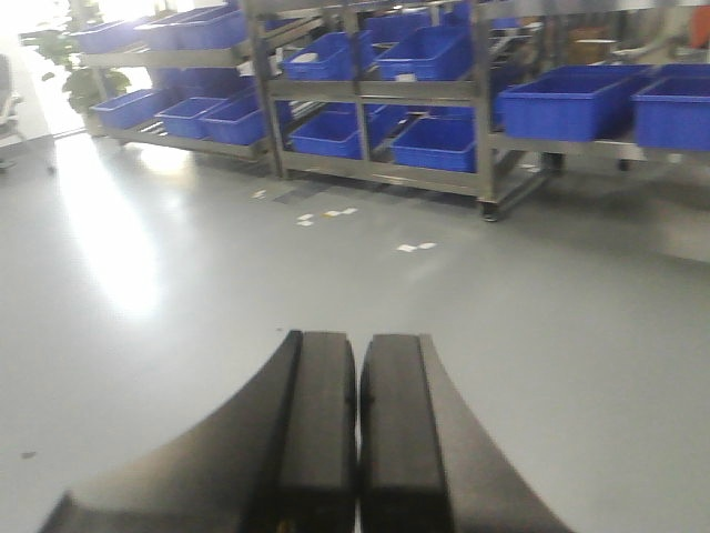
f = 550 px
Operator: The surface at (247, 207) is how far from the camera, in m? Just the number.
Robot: 2.779
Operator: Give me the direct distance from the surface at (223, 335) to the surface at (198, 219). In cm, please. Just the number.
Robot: 105.7
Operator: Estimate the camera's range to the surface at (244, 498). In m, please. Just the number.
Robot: 0.066
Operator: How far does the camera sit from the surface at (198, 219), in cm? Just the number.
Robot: 271.5
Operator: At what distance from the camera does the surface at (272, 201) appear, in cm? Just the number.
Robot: 282.0
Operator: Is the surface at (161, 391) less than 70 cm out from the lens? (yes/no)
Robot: no
